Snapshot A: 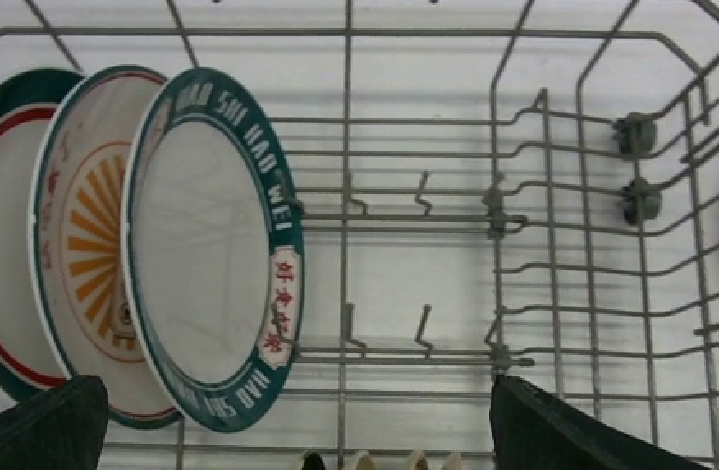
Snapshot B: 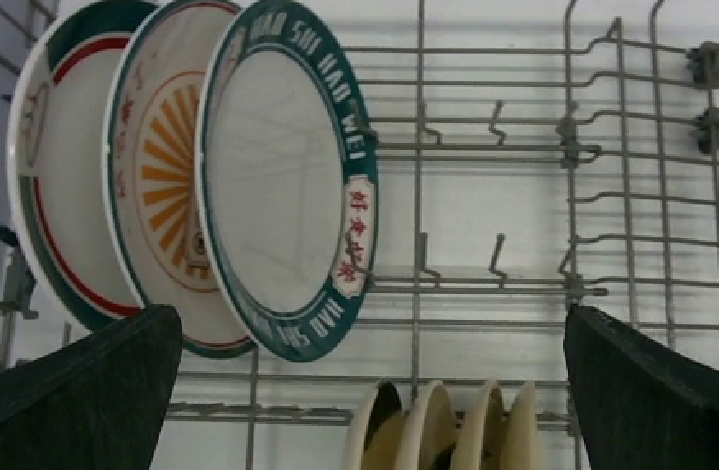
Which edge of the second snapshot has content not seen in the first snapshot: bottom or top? Bottom
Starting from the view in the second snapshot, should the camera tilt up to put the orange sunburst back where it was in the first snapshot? Yes
